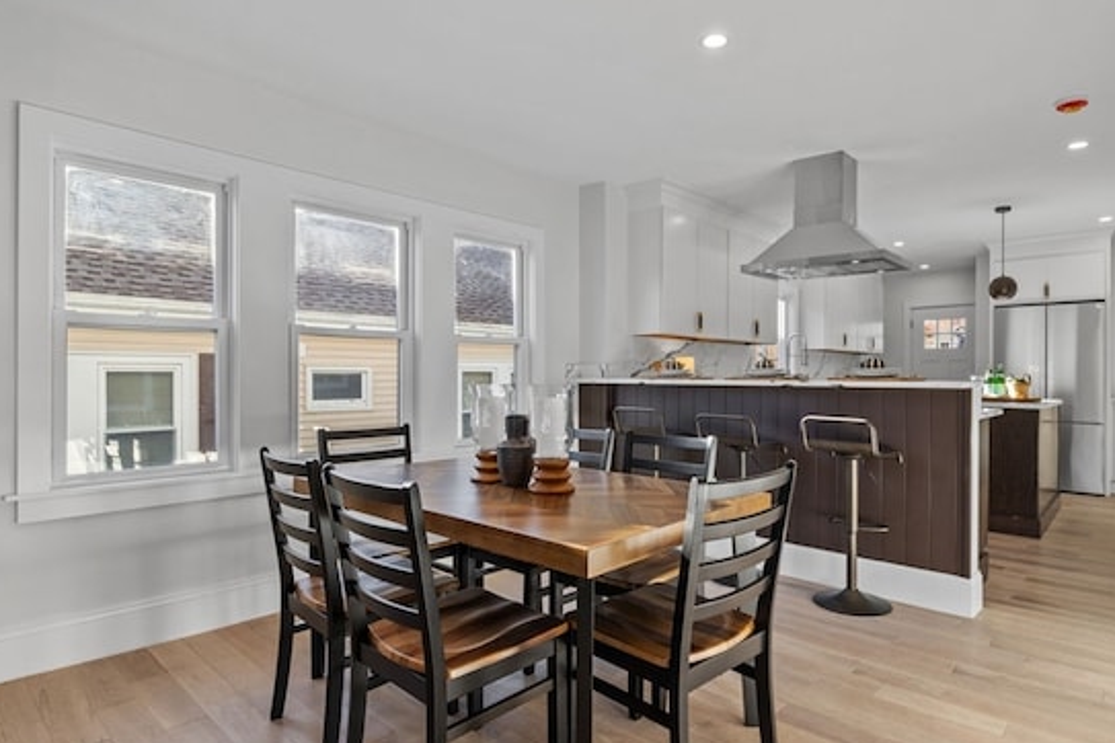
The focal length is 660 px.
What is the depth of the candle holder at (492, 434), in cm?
227.3
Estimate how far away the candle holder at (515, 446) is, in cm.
217.4
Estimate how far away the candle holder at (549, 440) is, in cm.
217.6
